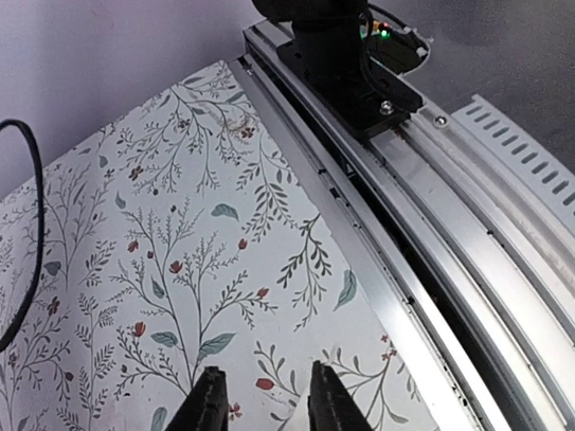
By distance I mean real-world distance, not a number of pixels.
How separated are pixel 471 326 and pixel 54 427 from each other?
309mm

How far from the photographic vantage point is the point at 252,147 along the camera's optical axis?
12.67 inches

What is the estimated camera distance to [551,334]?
16.0 centimetres

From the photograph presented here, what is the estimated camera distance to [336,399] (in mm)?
76

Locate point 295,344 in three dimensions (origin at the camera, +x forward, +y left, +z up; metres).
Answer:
(0.208, -0.006, -0.077)

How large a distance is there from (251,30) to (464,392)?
50.1 centimetres

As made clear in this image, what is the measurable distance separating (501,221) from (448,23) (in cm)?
26.6

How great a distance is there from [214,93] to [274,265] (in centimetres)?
24.6

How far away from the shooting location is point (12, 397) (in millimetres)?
236

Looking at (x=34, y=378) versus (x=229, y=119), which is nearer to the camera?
(x=34, y=378)

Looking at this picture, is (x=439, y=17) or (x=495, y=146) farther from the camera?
(x=439, y=17)

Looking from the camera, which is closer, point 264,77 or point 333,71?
point 333,71

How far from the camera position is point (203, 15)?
0.442 metres

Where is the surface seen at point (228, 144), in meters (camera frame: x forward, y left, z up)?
(0.335, 0.056, 0.067)

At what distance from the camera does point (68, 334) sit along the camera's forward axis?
10.24 inches

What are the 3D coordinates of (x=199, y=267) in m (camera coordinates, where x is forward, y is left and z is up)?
(0.262, 0.065, -0.039)

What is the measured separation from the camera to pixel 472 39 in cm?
31.8

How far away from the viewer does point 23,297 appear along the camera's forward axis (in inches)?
11.99

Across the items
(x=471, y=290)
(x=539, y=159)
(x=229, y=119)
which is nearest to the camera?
(x=471, y=290)

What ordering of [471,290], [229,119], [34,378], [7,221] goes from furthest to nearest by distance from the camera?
[7,221], [229,119], [34,378], [471,290]

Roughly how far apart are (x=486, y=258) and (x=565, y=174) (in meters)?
0.096

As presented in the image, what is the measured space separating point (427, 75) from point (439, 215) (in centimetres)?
15.6

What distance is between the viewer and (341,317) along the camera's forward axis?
8.24 inches
